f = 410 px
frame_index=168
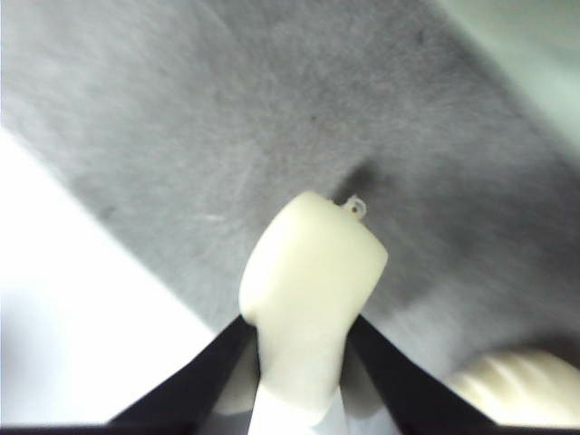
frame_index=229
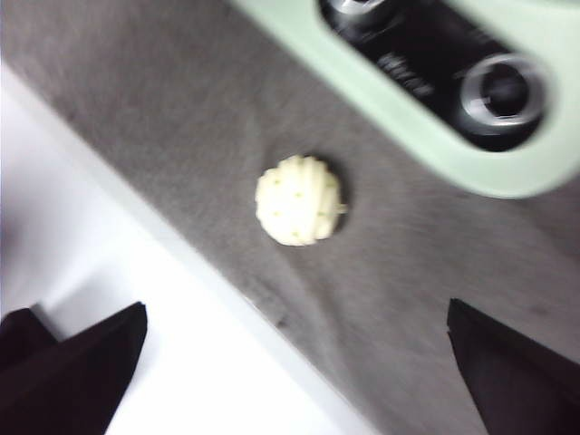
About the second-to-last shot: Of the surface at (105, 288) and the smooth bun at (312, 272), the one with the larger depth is the surface at (105, 288).
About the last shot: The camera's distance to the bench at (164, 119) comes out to 0.30 meters.
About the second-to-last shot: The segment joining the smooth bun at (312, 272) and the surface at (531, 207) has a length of 0.08 meters.
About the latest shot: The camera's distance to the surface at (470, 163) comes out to 0.20 meters.
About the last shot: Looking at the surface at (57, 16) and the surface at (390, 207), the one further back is the surface at (57, 16).
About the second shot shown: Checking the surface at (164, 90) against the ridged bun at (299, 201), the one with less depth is the ridged bun at (299, 201).
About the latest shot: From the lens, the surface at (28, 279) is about 0.32 meters away.
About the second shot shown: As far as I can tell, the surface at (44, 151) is 0.32 meters from the camera.
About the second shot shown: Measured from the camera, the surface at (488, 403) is 0.10 meters away.
